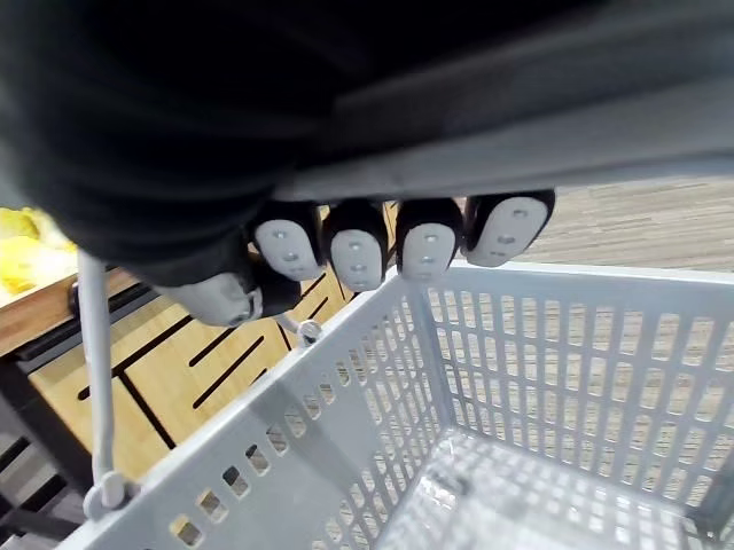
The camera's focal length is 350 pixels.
### Could you check if the thin handle near 100,378 is closer to the camera than 300 mm? True or false?
true

### the depth at the surface at 525,304? [millimeters]
242

### Estimate how far from the lens the surface at 416,301 is. [millimeters]
307

### ok so the surface at 420,218 and the surface at 216,492, which one is further away from the camera in this shot
surface at 216,492

### Give me the range from the camera to the surface at 701,450. [millimeters]
225

### How far off is the surface at 437,455 from whoever took this picture? [millimeters]
353

### Give the depth of the surface at 368,433 relative to the camera. [millimeters]
263

